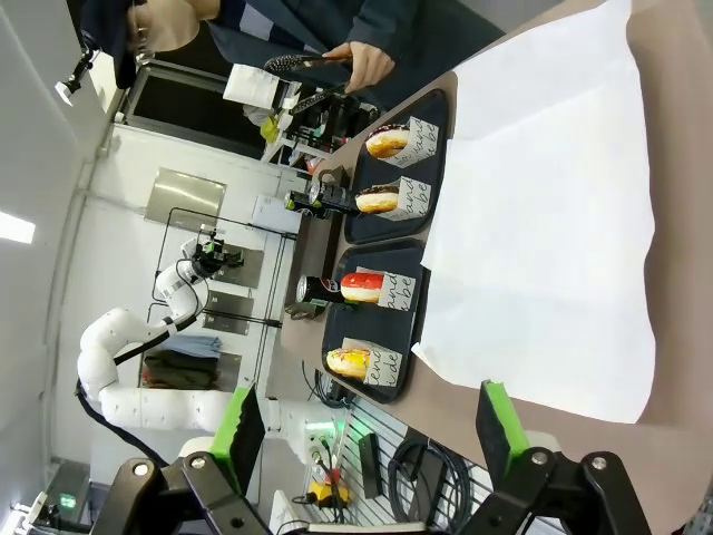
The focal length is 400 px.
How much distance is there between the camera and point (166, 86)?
12.391 feet

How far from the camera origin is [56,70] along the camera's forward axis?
235.2 cm

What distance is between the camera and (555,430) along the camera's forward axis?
330 mm

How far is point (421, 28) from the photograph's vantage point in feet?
2.260

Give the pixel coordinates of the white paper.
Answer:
(545,222)

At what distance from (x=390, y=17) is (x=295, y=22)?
0.209 meters

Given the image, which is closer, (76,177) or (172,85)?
(76,177)

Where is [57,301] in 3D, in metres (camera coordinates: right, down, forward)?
(-2.984, 0.259, 3.227)

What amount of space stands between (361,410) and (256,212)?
329.2 centimetres

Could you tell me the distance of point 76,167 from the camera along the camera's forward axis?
320.6 cm

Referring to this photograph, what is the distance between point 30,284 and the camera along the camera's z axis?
9.043 ft

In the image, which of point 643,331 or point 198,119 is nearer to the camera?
point 643,331

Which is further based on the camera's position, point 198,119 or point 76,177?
point 198,119

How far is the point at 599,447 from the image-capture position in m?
0.282

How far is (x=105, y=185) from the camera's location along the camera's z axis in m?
3.544

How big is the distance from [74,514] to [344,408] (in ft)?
12.310

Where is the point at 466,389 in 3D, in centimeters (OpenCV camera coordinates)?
(13.1, 13.7, 46.1)

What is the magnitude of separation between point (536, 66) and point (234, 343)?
12.608 ft
